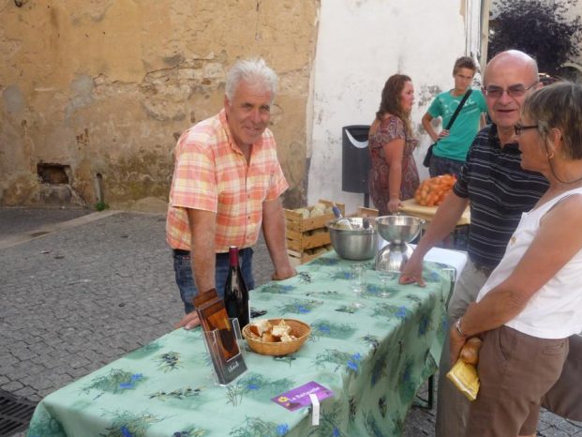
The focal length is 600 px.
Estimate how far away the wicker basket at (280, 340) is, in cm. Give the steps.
Endpoints: (241, 333), (310, 333)
Physical size ~ 23.9 cm
Size in the image = 310 - 241 = 69 px
Distance from the camera = focal length * physical size / size in the image = 600 * 23.9 / 69 = 207.8 cm
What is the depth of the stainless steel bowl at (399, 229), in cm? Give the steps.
Endpoints: (375, 224), (423, 224)
Physical size ~ 24.6 cm
Size in the image = 423 - 375 = 48 px
Distance from the camera = focal length * physical size / size in the image = 600 * 24.6 / 48 = 307.5 cm
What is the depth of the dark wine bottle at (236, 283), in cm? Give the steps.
Endpoints: (232, 247), (240, 329)
Physical size ~ 32.8 cm
Size in the image = sqrt((240 - 232)**2 + (329 - 247)**2) = 82 px
Distance from the camera = focal length * physical size / size in the image = 600 * 32.8 / 82 = 240.0 cm
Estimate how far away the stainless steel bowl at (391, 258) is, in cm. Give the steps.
Endpoints: (375, 258), (408, 258)
Physical size ~ 17.2 cm
Size in the image = 408 - 375 = 33 px
Distance from the camera = focal length * physical size / size in the image = 600 * 17.2 / 33 = 312.7 cm
